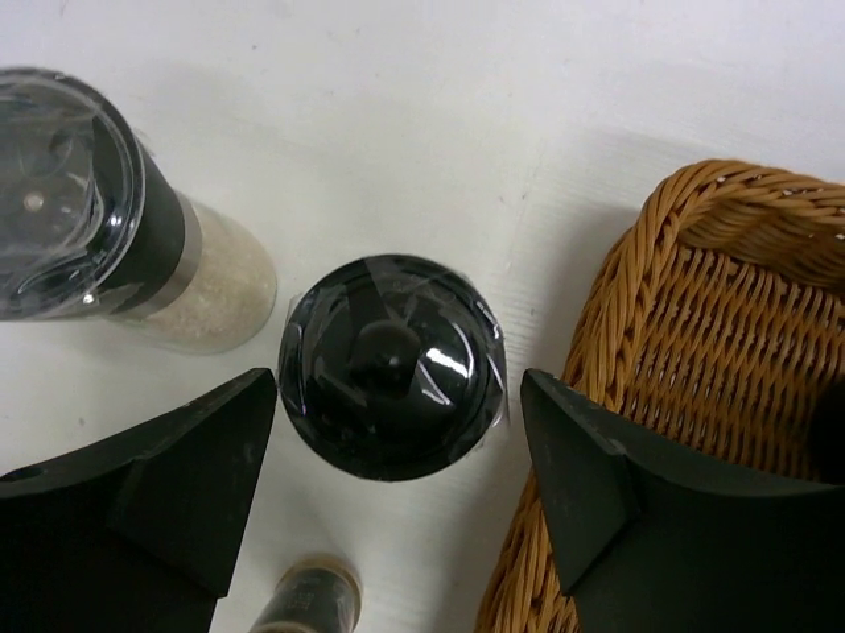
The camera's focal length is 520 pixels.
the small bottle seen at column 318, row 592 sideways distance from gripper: 32 millimeters left
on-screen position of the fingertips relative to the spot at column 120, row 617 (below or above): above
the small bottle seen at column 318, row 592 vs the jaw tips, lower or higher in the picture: lower
